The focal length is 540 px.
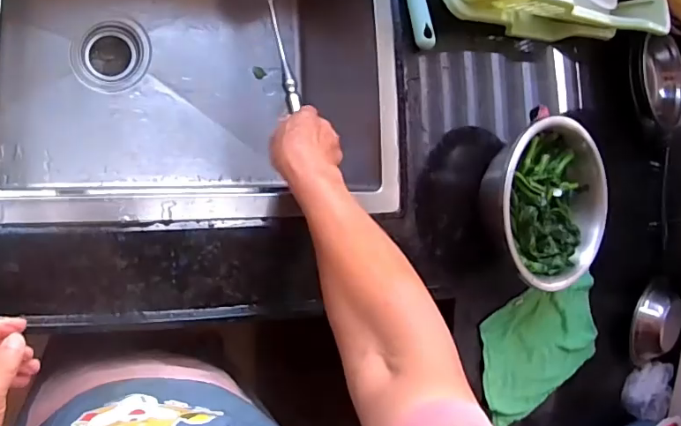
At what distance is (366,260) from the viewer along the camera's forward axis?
0.457 m

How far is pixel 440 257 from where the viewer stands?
2.221ft

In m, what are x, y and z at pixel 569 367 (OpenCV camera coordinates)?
(0.398, 0.255, 0.835)

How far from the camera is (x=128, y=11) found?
70.6 cm

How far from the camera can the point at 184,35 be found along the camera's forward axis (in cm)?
75.0

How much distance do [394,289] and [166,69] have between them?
1.645 ft

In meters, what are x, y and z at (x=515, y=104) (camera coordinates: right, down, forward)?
(0.537, -0.313, 1.554)

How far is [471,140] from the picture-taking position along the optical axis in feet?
2.385

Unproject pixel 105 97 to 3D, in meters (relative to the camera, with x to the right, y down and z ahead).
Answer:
(-0.325, -0.163, 0.696)

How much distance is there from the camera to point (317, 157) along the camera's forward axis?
57.3 centimetres

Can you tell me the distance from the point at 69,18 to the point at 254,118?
314 mm

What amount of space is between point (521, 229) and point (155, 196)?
0.459 m

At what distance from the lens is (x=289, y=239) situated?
608mm

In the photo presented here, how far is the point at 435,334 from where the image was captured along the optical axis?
0.398 meters

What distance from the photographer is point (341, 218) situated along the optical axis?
0.501 m
